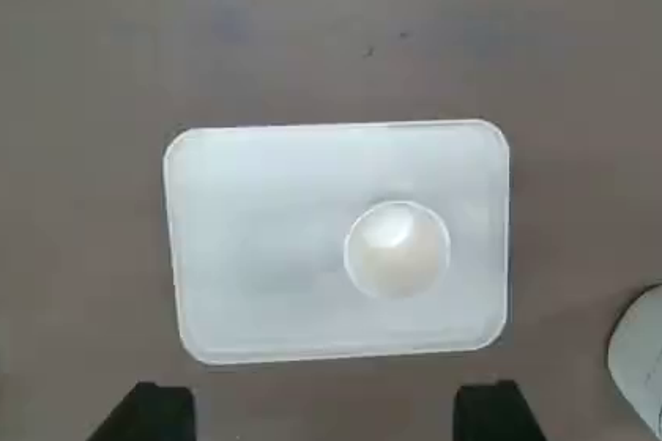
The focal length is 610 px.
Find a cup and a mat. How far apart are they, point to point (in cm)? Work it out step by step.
Cup: at (396, 246), depth ≈ 56.0 cm
Mat: at (254, 243), depth ≈ 55.2 cm
Offset in the image plane ≈ 12.8 cm
Depth offset = 56.0 - 55.2 = 0.8 cm
Straight-line distance = √(offset in the image plane² + depth offset²) = √(12.8² + 0.8²) = 12.8 cm
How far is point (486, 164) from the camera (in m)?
0.55
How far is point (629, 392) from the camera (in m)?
0.55
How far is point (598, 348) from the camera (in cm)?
59.6
